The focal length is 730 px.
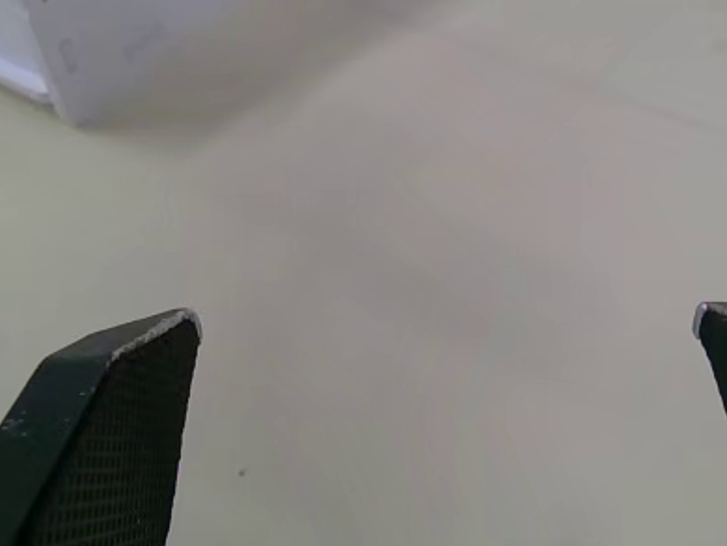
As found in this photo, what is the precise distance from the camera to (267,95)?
0.895ft

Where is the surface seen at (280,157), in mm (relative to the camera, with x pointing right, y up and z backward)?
(-28, 40, -254)

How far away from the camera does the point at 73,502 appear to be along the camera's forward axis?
0.063m

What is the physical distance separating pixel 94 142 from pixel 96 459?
210 millimetres

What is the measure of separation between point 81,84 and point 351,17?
11.3 centimetres

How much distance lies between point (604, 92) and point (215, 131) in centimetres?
14.7

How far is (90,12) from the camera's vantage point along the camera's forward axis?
0.241 metres

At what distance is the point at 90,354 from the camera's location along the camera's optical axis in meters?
0.075

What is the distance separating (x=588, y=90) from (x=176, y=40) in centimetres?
16.0

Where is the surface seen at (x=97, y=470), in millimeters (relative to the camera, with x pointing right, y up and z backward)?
(-24, -18, -68)

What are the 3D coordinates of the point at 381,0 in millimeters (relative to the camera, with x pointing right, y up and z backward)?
(8, 116, -311)

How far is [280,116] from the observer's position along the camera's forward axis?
0.875 ft

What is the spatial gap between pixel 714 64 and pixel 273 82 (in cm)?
17.6

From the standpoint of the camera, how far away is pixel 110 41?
255 millimetres

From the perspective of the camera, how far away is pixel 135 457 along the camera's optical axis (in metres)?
0.077

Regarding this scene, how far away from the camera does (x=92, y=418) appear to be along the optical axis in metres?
0.067

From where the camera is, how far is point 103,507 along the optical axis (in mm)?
69
